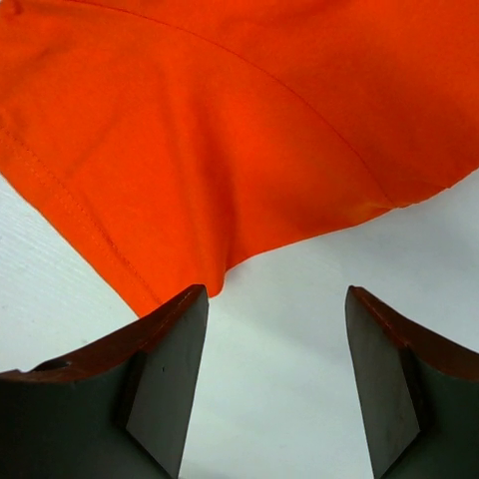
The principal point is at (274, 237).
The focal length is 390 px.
Give me the signed offset of the stitched hem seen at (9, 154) from the camera along each of the axes x right, y up, z backward, in metres.
-0.134, 0.042, -0.197
